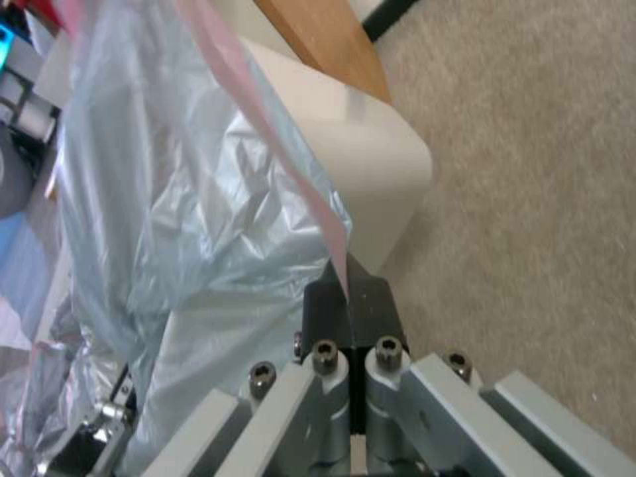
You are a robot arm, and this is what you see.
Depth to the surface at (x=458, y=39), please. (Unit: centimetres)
about 62.0 cm
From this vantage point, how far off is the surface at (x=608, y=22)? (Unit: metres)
about 0.465 m
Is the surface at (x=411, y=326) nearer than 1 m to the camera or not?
yes
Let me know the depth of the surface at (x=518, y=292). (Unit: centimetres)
about 44.9 cm
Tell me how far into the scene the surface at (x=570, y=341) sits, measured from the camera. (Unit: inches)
about 15.7 in
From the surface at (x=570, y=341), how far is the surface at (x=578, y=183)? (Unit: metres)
about 0.162 m
